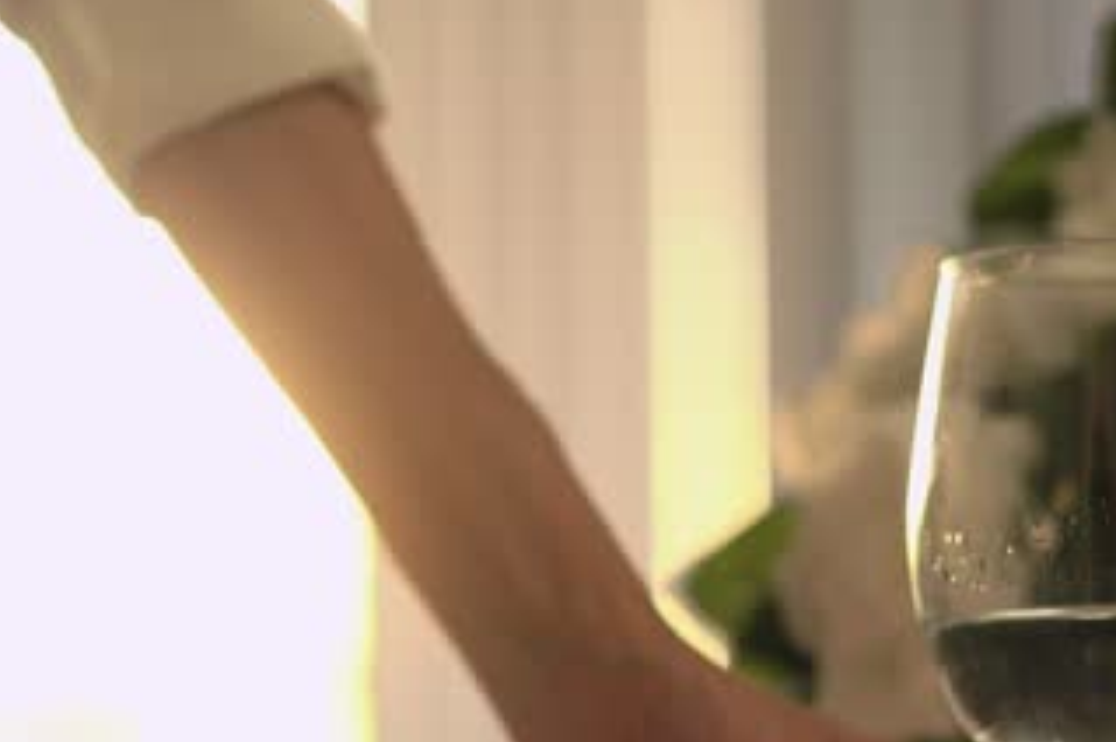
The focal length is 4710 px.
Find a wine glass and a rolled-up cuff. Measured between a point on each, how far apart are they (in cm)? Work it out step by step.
Wine glass: pixel (1103, 621), depth ~ 99.8 cm
Rolled-up cuff: pixel (187, 36), depth ~ 122.8 cm
Difference across the image ~ 26.7 cm
Depth difference = 122.8 - 99.8 = 23.0 cm
Total distance = sqrt(difference across the image**2 + depth difference**2) = sqrt(26.7**2 + 23.0**2) = 35.2 cm
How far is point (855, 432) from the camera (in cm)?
135.7
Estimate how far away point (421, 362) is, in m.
1.217
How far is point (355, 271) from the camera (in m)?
1.212
